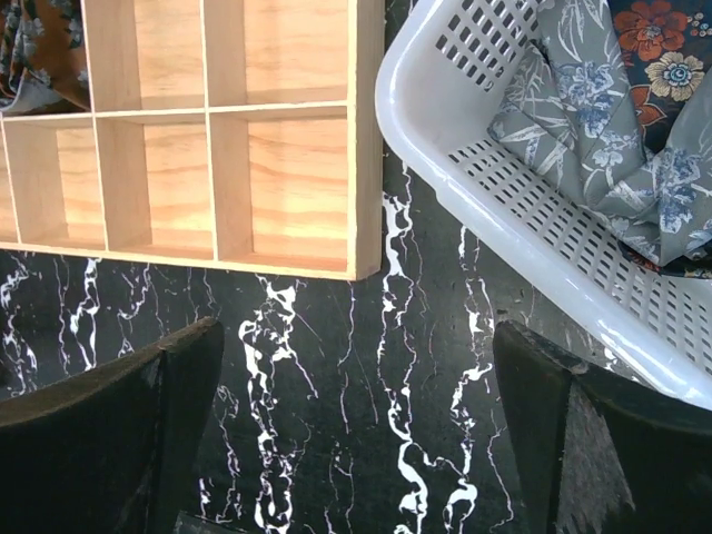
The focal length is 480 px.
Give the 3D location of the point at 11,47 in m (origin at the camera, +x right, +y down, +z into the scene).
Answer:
(-0.273, -0.175, 0.397)

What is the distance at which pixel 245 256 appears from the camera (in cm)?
38.1

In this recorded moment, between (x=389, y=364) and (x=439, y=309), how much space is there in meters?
0.061

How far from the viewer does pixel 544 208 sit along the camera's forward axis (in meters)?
0.252

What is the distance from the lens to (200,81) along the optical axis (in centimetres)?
39.4

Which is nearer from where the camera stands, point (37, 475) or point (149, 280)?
point (37, 475)

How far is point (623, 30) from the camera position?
23.1 cm

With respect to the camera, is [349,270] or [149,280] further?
[149,280]

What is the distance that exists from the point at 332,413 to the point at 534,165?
0.255 metres

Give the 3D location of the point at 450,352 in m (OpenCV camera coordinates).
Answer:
(0.070, 0.063, 0.352)

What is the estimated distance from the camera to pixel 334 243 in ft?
1.211

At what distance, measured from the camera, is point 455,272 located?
0.341 metres

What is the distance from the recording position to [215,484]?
0.473 metres

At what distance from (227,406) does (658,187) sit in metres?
0.386

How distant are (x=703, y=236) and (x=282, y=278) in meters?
0.292

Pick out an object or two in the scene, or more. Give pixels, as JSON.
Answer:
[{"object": "grey-silver floral tie", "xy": [678, 146]}]

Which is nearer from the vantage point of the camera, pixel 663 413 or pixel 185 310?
pixel 663 413

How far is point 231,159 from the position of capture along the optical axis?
367 millimetres
